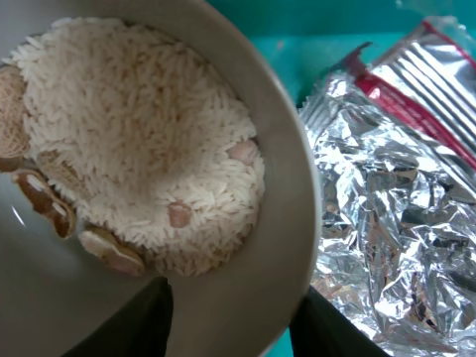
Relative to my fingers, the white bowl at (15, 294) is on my left.
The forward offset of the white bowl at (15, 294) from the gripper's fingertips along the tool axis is 7 millimetres.
